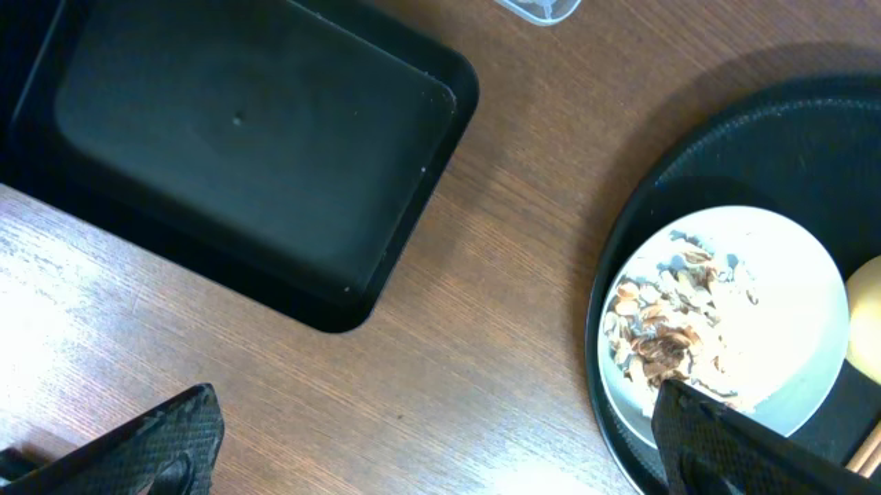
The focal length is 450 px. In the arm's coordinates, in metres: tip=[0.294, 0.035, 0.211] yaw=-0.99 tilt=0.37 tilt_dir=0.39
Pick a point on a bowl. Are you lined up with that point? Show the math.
Bowl: pixel (796, 330)
Going straight down, the gripper lands at: (417, 267)
Error right in the picture ≈ 0.287 m
Error up in the picture ≈ -0.048 m
Picture right, in the arm's axes = (cos(yaw), sin(yaw)) = (cos(-0.99), sin(-0.99)) = (0.549, -0.836)
Picture up, in the arm's axes = (-sin(yaw), cos(yaw)) = (0.836, 0.549)
Move = error right * picture right + error up * picture up = 0.287 * (0.549, -0.836) + (-0.048) * (0.836, 0.549) = (0.117, -0.266) m
Goal = tip + move = (0.294, 0.035) + (0.117, -0.266) = (0.411, -0.231) m
Distance to move = sqrt(0.117^2 + (-0.266)^2) = 0.291 m
Lined up (within 0.02 m)? 0.291 >= 0.02, so no
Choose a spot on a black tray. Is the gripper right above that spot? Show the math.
Black tray: pixel (781, 156)
Going straight down, the gripper lands at: (417, 267)
Error right in the picture ≈ 0.267 m
Error up in the picture ≈ 0.082 m
Picture right, in the arm's axes = (cos(yaw), sin(yaw)) = (cos(-0.99), sin(-0.99)) = (0.549, -0.836)
Picture up, in the arm's axes = (-sin(yaw), cos(yaw)) = (0.836, 0.549)
Move = error right * picture right + error up * picture up = 0.267 * (0.549, -0.836) + 0.082 * (0.836, 0.549) = (0.215, -0.178) m
Goal = tip + move = (0.294, 0.035) + (0.215, -0.178) = (0.509, -0.143) m
Distance to move = sqrt(0.215^2 + (-0.178)^2) = 0.279 m
Lined up (within 0.02 m)? 0.279 >= 0.02, so no
